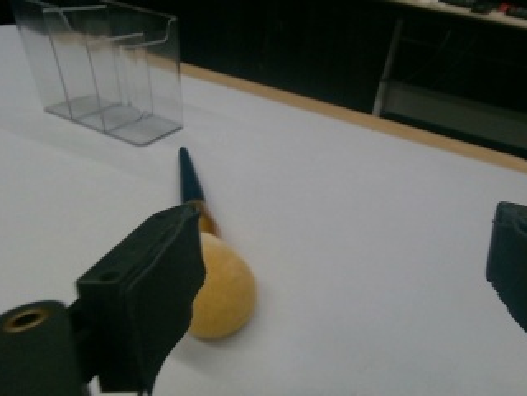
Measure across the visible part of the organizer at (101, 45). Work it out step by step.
True size ≈ 13.5 cm
Opposite edges: (33, 72), (178, 72)
Size in the image = 178 - 33 = 145 px
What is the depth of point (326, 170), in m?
0.330
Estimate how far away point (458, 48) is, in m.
1.599
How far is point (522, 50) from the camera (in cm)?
150.1
